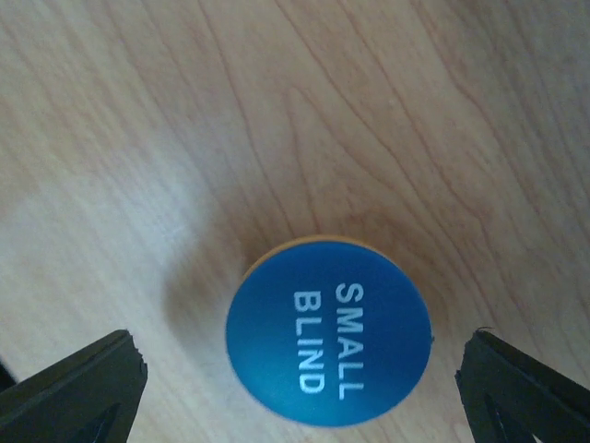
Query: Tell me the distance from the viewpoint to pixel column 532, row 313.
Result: roughly 3.9 inches
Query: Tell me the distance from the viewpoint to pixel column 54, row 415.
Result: roughly 2.4 inches
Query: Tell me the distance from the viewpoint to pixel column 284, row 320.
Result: roughly 3.3 inches
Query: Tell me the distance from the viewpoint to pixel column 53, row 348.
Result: roughly 4.5 inches
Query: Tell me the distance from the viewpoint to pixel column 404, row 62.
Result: roughly 3.4 inches
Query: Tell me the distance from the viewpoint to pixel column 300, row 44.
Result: roughly 3.5 inches
